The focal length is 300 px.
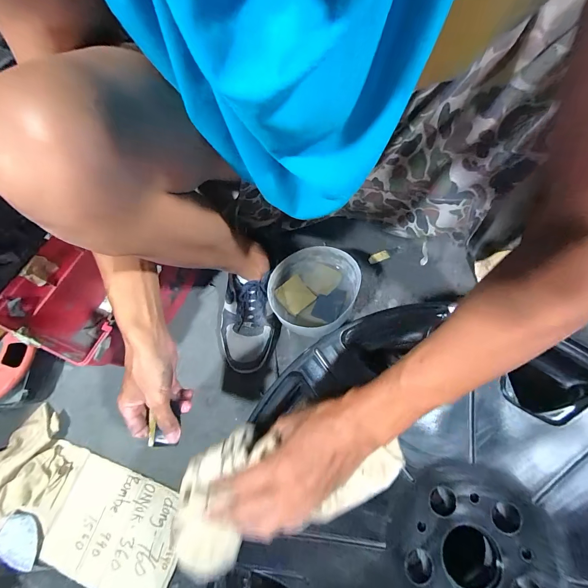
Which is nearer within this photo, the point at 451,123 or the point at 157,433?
the point at 451,123

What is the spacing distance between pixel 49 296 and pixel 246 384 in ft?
1.28

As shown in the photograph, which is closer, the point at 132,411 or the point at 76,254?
the point at 132,411

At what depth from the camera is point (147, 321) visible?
1.180ft

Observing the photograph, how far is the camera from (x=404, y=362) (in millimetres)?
261

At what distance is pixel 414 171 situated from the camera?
0.40 m

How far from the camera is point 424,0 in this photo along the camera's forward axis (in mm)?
149

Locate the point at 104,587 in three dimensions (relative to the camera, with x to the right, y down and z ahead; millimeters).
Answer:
(-303, 470, 485)

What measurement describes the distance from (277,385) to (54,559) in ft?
1.72

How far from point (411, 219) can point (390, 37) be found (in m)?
0.35

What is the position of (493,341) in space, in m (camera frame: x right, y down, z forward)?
(0.144, 0.034, 0.219)

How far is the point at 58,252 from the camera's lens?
0.53 m

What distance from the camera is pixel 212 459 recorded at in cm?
30.7

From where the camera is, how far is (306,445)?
26.4 centimetres

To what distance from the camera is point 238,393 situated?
583mm

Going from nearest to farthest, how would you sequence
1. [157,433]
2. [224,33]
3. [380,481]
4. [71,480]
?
[224,33]
[380,481]
[157,433]
[71,480]

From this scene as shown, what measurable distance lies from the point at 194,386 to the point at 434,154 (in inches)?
21.84

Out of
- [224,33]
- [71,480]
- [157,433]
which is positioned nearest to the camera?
[224,33]

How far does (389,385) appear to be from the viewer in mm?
261

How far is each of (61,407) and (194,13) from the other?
694mm

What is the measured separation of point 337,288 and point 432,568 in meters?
0.41

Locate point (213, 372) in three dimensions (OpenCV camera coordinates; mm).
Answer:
(-162, 156, 606)

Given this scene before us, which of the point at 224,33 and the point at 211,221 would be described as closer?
the point at 224,33
